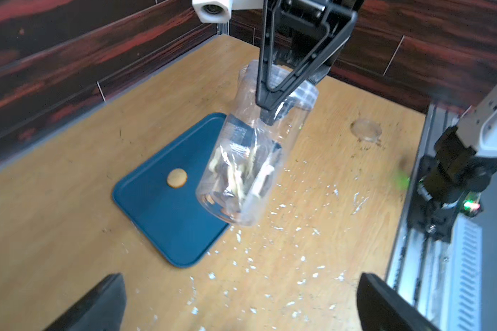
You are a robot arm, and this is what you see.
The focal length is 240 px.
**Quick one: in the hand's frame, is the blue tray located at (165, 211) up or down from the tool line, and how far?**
0.207 meters down

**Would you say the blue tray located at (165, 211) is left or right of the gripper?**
Left

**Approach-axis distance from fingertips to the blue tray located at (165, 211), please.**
~0.287 meters

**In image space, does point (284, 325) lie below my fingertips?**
Yes

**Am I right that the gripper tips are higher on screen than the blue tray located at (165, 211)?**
No

